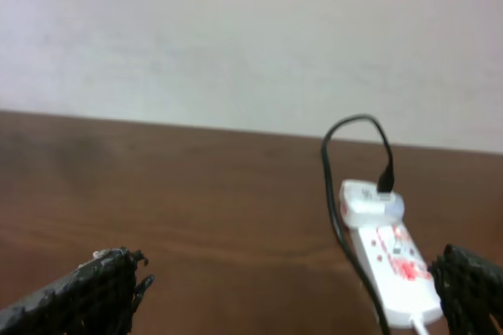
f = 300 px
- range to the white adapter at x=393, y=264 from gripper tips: 25.6 cm.
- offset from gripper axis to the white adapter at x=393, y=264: Right by 11.6 cm, down by 15.2 cm.
